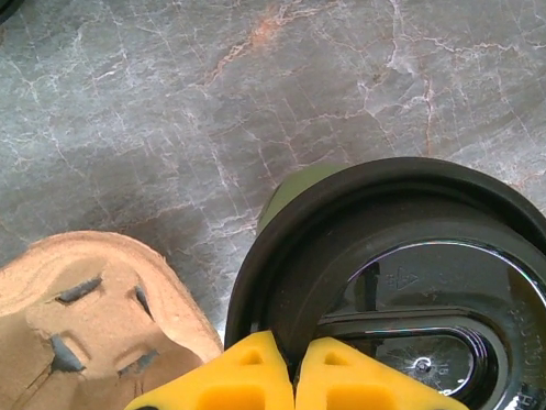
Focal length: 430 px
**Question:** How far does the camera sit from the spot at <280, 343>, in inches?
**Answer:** 3.4 in

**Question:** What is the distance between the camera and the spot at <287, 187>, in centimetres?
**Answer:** 20.7 cm

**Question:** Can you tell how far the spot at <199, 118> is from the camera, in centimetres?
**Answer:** 20.2 cm

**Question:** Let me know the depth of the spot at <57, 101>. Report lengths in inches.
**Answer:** 7.7 in

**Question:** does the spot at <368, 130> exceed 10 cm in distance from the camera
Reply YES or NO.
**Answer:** YES

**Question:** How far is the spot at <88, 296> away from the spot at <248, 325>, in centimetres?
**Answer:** 13.4 cm

